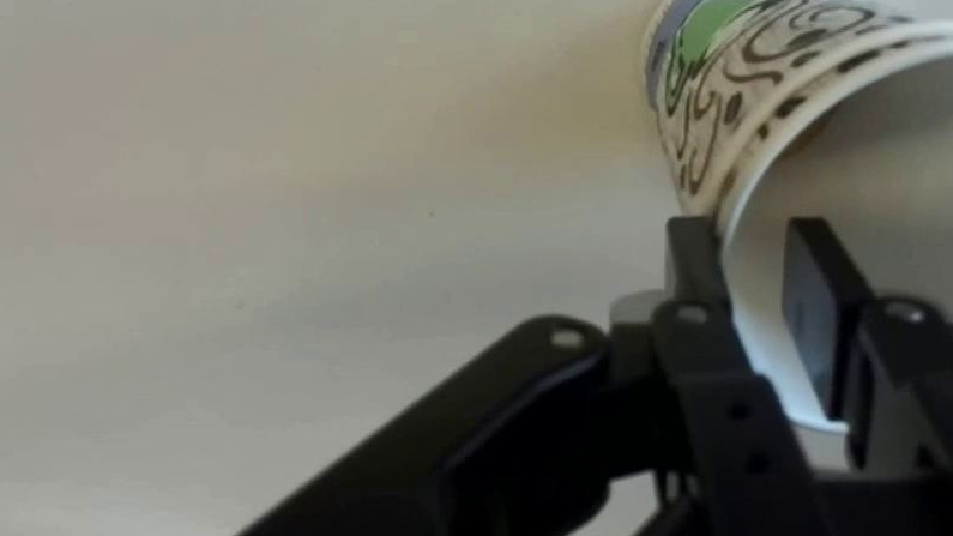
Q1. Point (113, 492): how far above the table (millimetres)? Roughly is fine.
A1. 0 millimeters

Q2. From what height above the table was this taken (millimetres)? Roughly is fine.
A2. 266 millimeters

